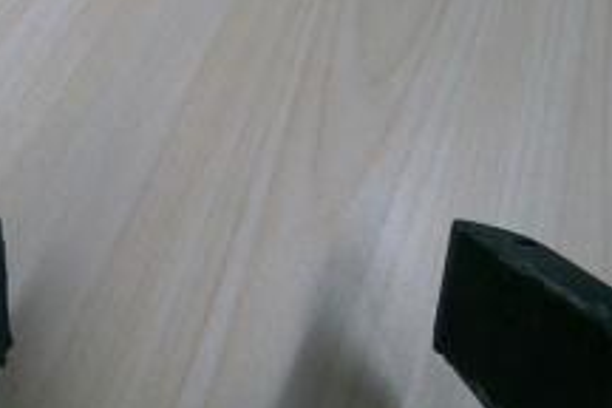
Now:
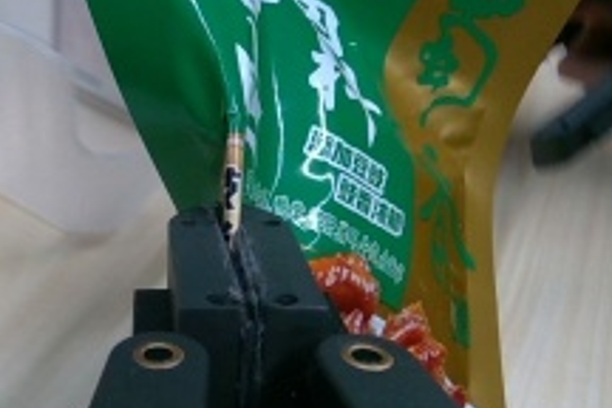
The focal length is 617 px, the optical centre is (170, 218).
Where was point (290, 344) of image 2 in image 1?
on the gripper
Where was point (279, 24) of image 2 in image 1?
out of view
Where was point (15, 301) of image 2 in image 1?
out of view
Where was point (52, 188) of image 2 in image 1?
out of view
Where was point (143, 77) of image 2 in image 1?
out of view
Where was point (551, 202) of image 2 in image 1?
out of view
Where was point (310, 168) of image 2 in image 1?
out of view
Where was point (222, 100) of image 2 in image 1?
out of view
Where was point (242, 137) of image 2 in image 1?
out of view
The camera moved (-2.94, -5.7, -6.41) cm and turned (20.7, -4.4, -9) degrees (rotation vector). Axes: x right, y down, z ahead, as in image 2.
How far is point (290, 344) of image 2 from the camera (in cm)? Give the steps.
In image 1: it moves with the camera, so can't triangulate
Depth ≈ 7.9 cm
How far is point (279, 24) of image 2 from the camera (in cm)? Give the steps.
In image 1: out of view, so can't triangulate
Depth ≈ 14.5 cm
